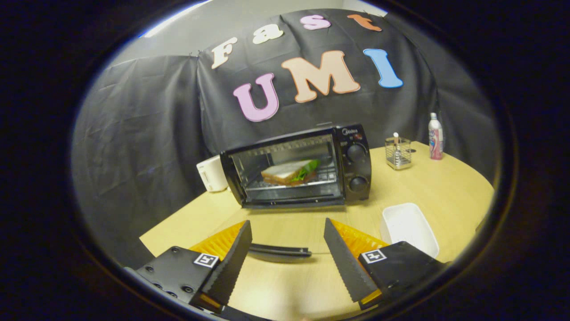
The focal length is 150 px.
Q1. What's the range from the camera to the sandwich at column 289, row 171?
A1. 0.334 meters

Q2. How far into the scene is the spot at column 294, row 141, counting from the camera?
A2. 0.287 meters

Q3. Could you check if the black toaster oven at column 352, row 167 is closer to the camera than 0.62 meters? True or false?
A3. true

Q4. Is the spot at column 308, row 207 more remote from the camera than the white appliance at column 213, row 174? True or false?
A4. false

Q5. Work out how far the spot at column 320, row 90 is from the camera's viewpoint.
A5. 0.646 meters

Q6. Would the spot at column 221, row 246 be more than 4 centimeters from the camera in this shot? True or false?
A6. true

